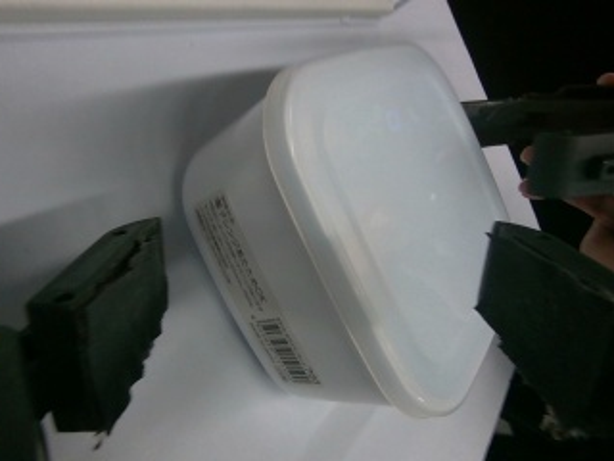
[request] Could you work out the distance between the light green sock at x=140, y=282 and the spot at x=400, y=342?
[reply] This image doesn't seem to have a light green sock in it.
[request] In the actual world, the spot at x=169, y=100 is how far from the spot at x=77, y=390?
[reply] Looks like 12.3 cm.
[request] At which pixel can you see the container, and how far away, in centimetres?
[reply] x=378, y=214, 12.2 cm
